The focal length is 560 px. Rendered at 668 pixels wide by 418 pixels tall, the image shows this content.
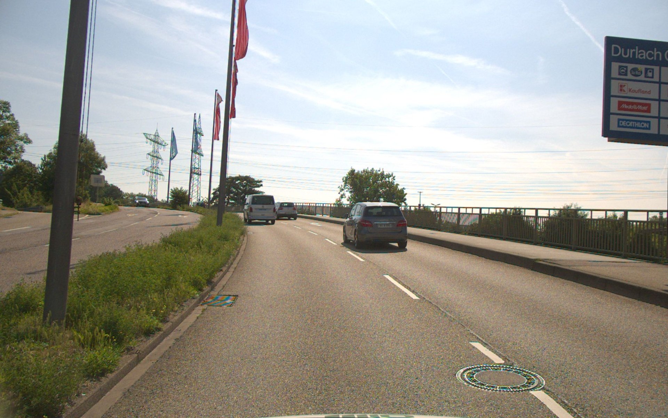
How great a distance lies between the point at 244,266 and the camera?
558 inches

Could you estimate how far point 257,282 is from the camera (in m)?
11.3

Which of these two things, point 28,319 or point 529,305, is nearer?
point 28,319

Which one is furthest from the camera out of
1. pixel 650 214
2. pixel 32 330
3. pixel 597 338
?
pixel 650 214

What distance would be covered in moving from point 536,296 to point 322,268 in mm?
5703

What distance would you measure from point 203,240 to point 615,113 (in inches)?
399

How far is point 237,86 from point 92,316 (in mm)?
32804

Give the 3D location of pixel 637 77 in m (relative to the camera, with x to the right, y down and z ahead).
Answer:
(6.16, -2.52, 11.59)

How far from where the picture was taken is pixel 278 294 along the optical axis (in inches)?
383

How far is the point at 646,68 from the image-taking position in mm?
11626

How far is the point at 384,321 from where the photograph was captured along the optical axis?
761 centimetres

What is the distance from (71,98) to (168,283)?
3300 mm

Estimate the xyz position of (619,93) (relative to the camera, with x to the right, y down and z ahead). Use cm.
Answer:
(576, -220, 1157)

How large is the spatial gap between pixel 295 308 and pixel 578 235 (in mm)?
11661

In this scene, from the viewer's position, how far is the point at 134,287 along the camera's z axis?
23.4 feet

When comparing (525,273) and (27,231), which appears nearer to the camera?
(525,273)

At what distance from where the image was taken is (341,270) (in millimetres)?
13326

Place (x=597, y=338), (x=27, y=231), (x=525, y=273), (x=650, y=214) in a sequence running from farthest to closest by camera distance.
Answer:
(x=27, y=231) → (x=650, y=214) → (x=525, y=273) → (x=597, y=338)

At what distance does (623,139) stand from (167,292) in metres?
9.48

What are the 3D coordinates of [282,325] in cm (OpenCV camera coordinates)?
(-74, 148, 731)

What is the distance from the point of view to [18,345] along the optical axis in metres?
4.59

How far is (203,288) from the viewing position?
954cm

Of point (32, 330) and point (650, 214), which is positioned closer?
point (32, 330)
